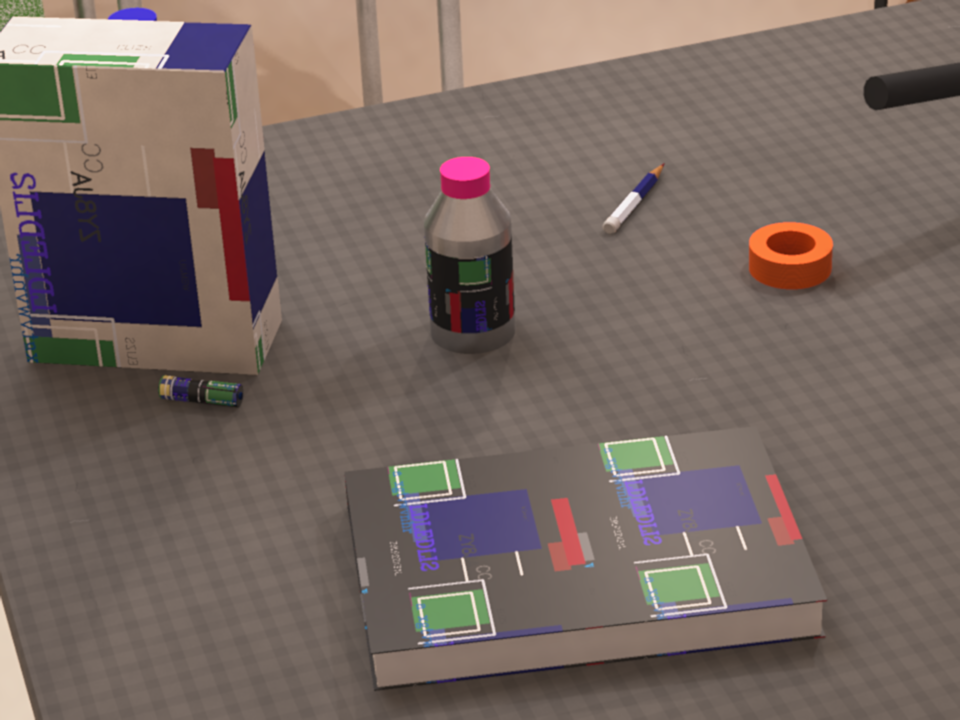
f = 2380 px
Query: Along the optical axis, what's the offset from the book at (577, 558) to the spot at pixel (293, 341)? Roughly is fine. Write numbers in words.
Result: Twenty-four centimetres.
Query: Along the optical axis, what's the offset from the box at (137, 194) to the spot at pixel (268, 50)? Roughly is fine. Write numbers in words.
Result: Two hundred sixteen centimetres.
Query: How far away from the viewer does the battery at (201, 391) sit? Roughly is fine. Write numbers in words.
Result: One hundred forty-four centimetres.
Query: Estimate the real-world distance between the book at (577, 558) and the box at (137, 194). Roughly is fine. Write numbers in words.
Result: Thirty-six centimetres.
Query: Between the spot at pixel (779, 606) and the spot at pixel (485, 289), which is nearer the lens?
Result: The spot at pixel (779, 606).
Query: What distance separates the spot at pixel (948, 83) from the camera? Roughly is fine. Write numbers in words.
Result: One hundred fifty-three centimetres.
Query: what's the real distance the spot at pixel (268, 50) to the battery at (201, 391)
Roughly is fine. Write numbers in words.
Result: Two hundred twenty centimetres.
